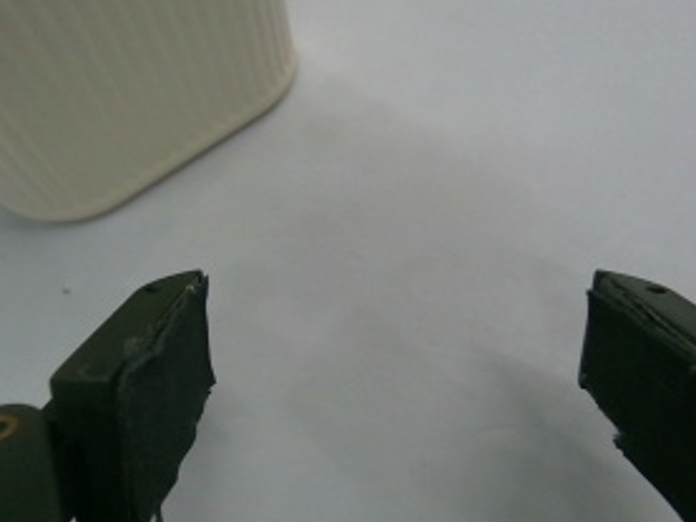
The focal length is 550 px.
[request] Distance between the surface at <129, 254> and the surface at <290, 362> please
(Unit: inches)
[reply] Roughly 2.1 inches in a straight line.
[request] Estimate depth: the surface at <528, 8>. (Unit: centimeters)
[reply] Roughly 18.2 centimeters from the viewpoint.
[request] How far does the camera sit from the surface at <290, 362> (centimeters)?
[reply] 12.6 centimeters from the camera.
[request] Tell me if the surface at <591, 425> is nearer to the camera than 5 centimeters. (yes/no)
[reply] no
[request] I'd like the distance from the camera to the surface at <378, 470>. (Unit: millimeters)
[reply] Its depth is about 113 millimeters.
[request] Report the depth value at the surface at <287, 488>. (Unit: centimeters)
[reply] The depth is 11.2 centimeters.
